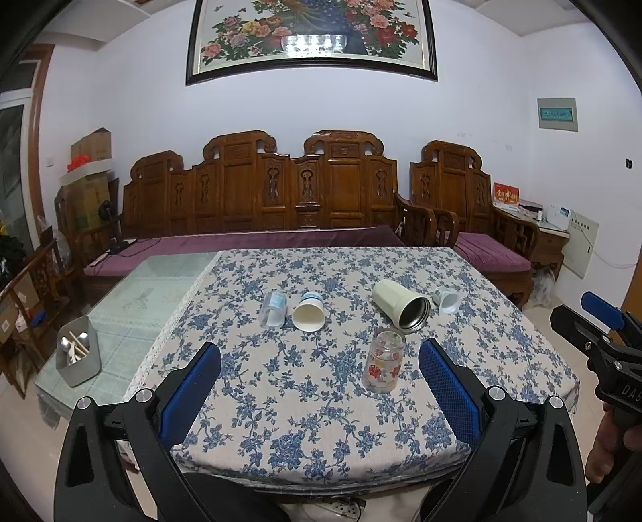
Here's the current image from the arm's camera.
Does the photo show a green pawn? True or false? false
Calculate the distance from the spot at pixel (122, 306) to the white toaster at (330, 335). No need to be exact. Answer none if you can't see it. none
What's the distance to the cream steel-lined tumbler from the camera position? No need to be exact. Answer none if you can't see it. 0.49 metres
Point to a small pale cup, then give the depth in metres. Answer none if you can't see it. (446, 300), 0.56 metres
Camera distance of the white paper cup at (308, 311)? No need to be exact. Answer none if you can't see it. 0.52 metres
Does the photo show a carved wooden sofa? True or false? true
Could you tell me how far apart the spot at pixel (179, 194) and the spot at pixel (366, 466) really are? No need to be exact. 1.83 metres
